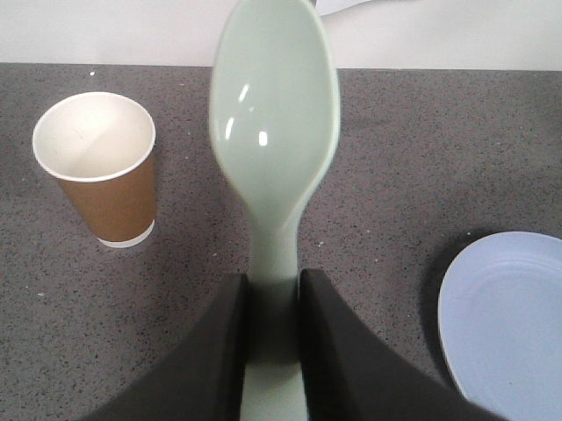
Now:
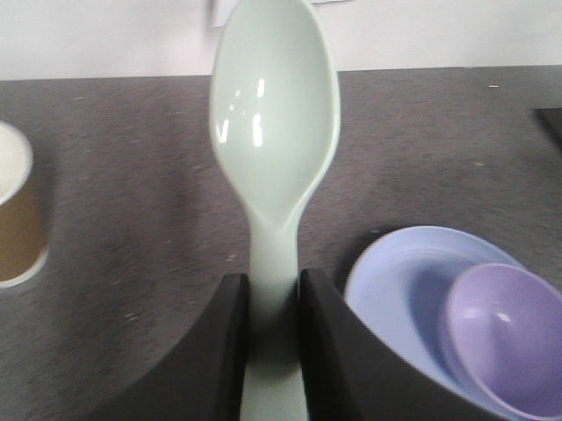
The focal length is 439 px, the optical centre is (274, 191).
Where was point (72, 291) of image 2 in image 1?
[175, 259]
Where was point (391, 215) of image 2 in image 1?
[486, 218]
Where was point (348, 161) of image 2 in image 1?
[442, 160]
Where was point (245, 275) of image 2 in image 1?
on the gripper
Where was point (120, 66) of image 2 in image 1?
hidden
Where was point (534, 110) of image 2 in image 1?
out of view
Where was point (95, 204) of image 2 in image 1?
[197, 182]
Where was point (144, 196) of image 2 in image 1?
hidden
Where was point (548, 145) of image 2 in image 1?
out of view
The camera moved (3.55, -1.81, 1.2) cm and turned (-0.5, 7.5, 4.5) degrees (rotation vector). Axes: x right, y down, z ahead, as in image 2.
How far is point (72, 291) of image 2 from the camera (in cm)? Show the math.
Match in image 1: (175, 259)
Lens distortion: small
Corrected for the turn = (175, 259) rotated by (0.5, -7.5, -4.5) degrees = (118, 268)
Disparity in x = 118 - 72 = 46 px
Pixels from centre = 118 - 274 = -156 px
Depth = (focal length · move right - pixels from centre · move ahead) / disparity = (439 · 3.55 - (-156) · 1.2) / 46 = (1558.45 - (-187.2)) / 46 = 1745.65 / 46 = 37.9 cm
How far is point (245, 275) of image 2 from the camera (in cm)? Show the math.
Match in image 1: it moves with the camera, so can't triangulate
Depth by eye ≈ 11.7 cm
